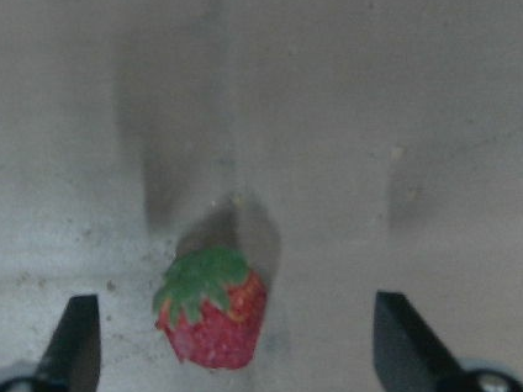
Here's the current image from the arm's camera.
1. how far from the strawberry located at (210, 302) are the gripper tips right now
0.9 cm
